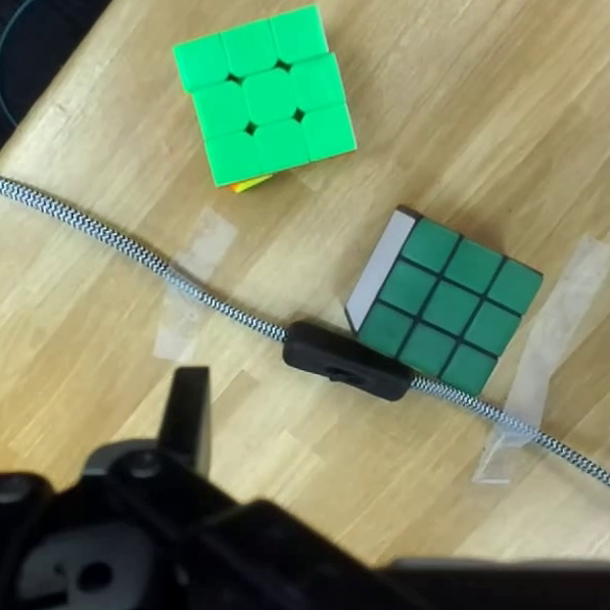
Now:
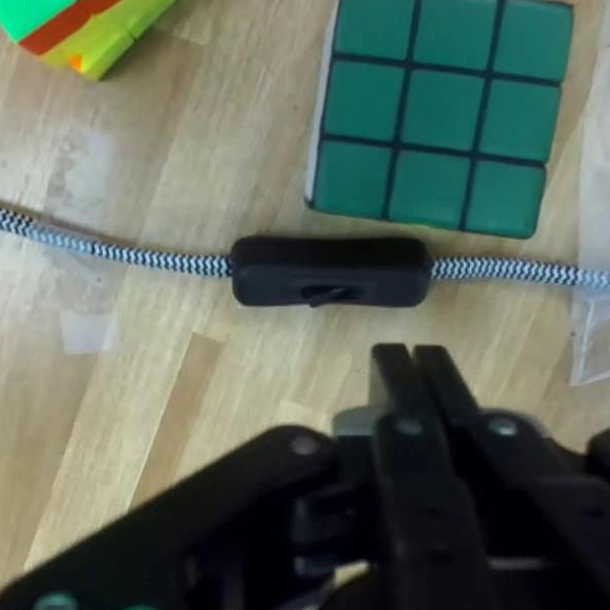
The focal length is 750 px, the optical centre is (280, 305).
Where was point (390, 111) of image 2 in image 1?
[421, 299]
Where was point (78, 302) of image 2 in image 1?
[173, 325]
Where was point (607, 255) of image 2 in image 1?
[522, 406]
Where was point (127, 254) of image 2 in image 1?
[218, 306]
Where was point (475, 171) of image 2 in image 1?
[457, 348]
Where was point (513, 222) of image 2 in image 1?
[469, 383]
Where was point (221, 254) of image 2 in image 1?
[281, 326]
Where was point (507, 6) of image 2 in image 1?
[506, 263]
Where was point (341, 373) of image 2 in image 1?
[328, 426]
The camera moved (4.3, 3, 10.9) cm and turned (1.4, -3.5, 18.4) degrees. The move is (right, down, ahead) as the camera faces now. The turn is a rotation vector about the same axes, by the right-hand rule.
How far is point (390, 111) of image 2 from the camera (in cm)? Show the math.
In image 1: (421, 299)
Lens distortion: small
Without the rotation = (421, 299) rotated by (-1.4, 3.5, -18.4) degrees = (462, 265)
Disparity in y = 265 - 111 = 154 px
Pixels from centre = 265 - 305 = -40 px
Depth = (focal length × move down - pixels from centre × move ahead) / disparity = (750 × 3 - (-40) × 10.9) / 154 = (2250 - (-436)) / 154 = 2686 / 154 = 17.4 cm
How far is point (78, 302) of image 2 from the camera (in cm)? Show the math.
In image 1: (173, 325)
Lens distortion: small
Without the rotation = (173, 325) rotated by (-1.4, 3.5, -18.4) degrees = (233, 368)
Disparity in x = 233 - 78 = 155 px
Pixels from centre = 233 - 280 = -47 px
Depth = (focal length × move right - pixels from centre × move ahead) / disparity = (750 × 4.3 - (-47) × 10.9) / 155 = (3225 - (-512.3)) / 155 = 3737.3 / 155 = 24.1 cm
